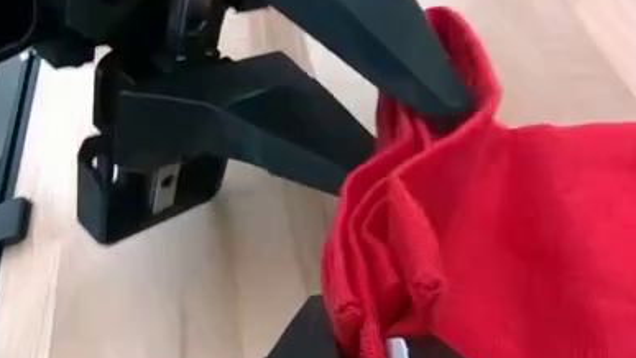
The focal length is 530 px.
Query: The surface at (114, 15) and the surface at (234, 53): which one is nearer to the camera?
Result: The surface at (114, 15).
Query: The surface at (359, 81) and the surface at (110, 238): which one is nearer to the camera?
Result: The surface at (110, 238).
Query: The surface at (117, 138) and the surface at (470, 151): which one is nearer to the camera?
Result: The surface at (470, 151).
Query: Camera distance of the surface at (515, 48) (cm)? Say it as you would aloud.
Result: Nineteen centimetres.
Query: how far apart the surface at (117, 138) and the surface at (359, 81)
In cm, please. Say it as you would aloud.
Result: Eleven centimetres.
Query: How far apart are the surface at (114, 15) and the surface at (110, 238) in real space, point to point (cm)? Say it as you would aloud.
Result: Eight centimetres.
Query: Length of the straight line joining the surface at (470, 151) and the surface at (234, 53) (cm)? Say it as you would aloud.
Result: Eighteen centimetres.
